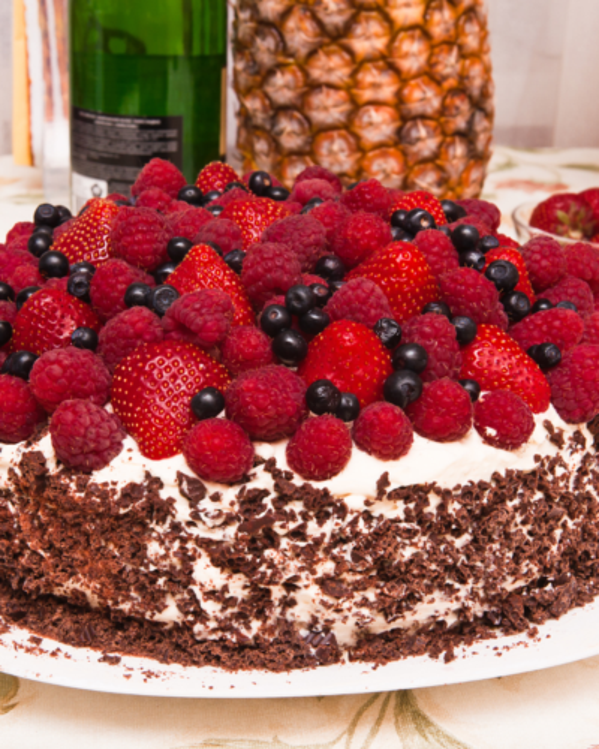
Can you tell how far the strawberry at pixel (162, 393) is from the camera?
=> 38.0 cm
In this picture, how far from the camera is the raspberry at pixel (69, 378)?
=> 37.8 cm
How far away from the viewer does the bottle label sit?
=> 65.7 cm
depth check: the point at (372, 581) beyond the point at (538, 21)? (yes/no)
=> no
